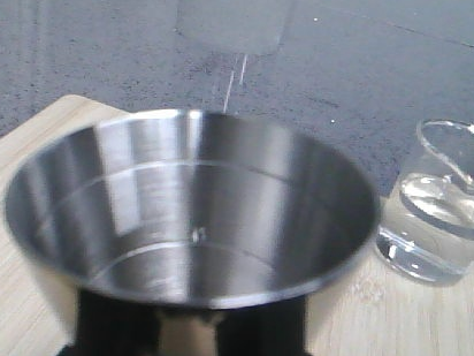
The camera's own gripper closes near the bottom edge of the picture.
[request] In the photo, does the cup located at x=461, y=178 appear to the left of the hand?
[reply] no
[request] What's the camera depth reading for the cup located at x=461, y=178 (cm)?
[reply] Close to 24.7 centimetres.
